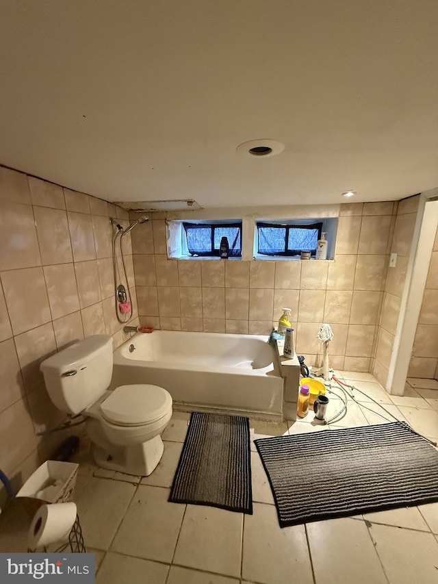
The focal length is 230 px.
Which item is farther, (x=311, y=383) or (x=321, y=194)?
(x=311, y=383)

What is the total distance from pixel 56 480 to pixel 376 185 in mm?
2481

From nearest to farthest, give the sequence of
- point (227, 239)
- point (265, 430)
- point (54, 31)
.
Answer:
point (54, 31)
point (265, 430)
point (227, 239)

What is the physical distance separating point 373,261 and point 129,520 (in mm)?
2526

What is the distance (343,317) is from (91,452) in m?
2.34

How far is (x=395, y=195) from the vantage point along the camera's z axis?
1.74 meters

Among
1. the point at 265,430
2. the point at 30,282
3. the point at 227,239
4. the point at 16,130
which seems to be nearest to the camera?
the point at 16,130

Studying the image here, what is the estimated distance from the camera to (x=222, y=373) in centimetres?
175

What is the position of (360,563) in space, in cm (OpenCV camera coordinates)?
(61, 118, 98)

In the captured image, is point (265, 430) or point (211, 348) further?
point (211, 348)

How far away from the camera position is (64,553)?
95cm

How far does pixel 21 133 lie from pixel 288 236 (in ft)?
7.34

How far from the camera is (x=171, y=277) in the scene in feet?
7.76

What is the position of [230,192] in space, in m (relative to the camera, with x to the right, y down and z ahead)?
(0.08, -0.70, 1.59)

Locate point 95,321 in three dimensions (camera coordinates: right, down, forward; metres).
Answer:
(-0.98, 0.23, 1.78)

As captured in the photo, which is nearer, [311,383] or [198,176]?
[198,176]

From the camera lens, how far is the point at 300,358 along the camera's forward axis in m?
2.04

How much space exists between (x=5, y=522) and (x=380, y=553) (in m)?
1.78

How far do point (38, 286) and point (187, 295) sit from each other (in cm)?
131

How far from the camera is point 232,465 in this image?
1.40 metres

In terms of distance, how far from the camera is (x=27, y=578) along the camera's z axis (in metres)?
0.83

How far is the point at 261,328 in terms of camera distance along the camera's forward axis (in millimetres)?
2355

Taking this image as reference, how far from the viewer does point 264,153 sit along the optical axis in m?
0.93
